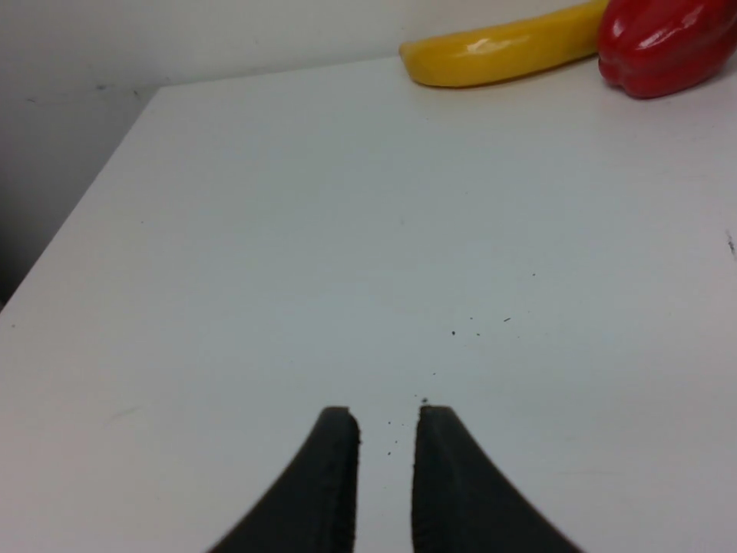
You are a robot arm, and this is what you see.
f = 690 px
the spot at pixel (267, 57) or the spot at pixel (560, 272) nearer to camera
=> the spot at pixel (560, 272)
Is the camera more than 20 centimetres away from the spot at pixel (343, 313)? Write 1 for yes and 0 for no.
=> 1
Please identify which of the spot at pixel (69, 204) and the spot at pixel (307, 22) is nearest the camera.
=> the spot at pixel (307, 22)
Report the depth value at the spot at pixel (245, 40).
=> roughly 54.4 centimetres
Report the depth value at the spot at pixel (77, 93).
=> roughly 59.1 centimetres
